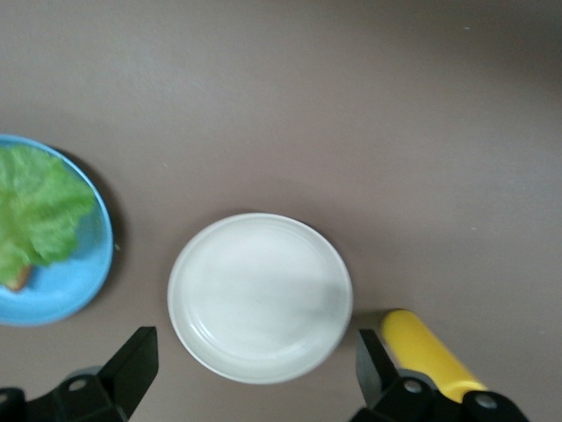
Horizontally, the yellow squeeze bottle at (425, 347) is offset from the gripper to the right.
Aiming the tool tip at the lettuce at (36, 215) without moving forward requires 23.4 centimeters to the left and 3.6 centimeters up.
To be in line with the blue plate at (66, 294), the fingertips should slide 22.7 centimeters to the left.
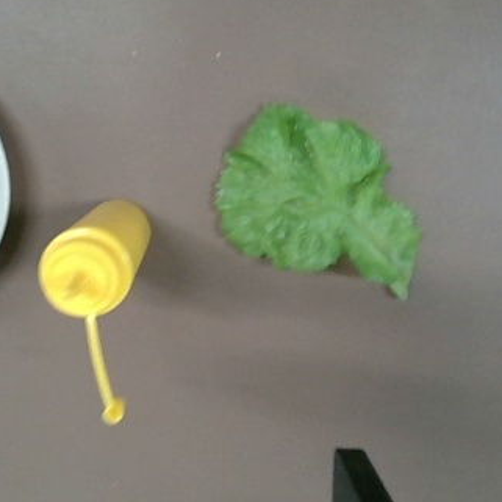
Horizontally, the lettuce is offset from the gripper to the right.
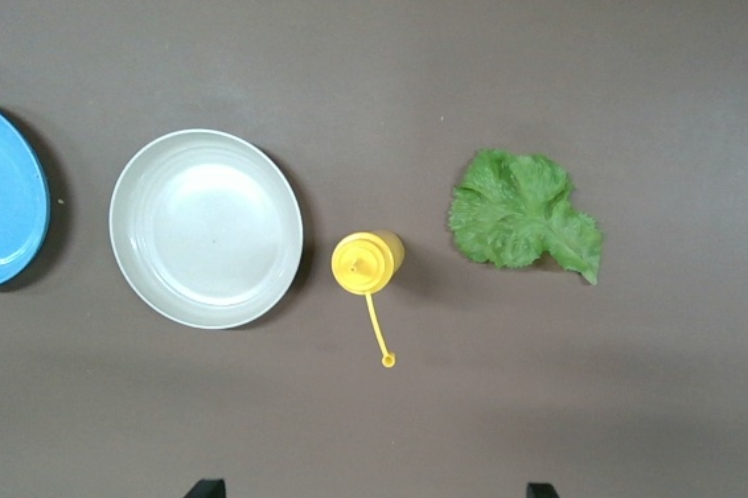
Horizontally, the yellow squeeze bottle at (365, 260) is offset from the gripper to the left.
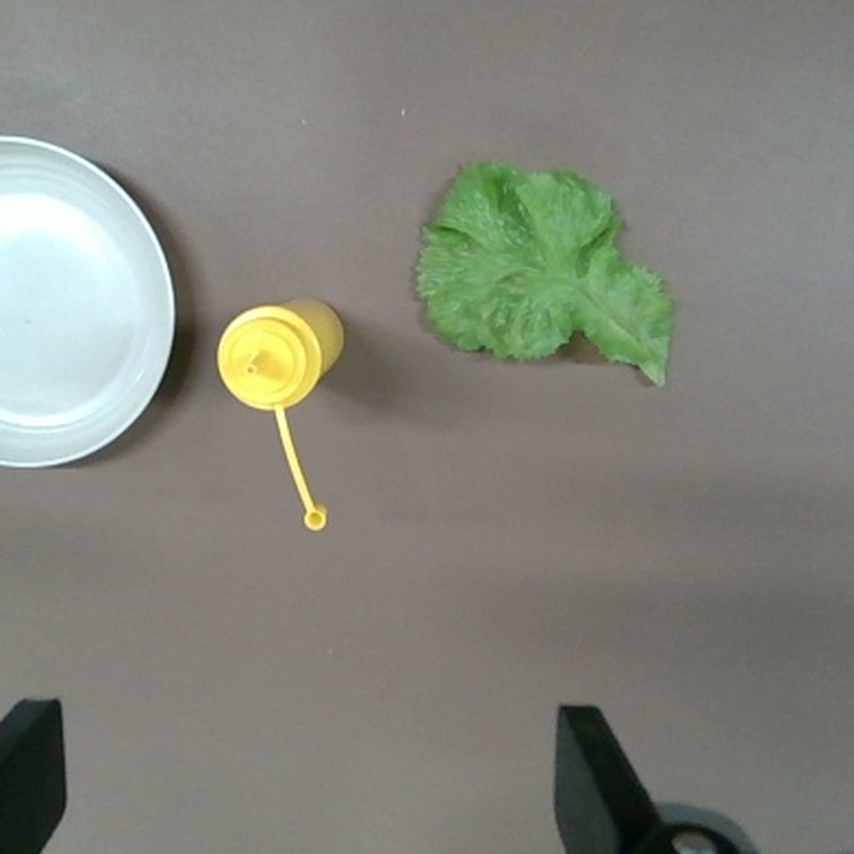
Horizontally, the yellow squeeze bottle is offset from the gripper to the left.
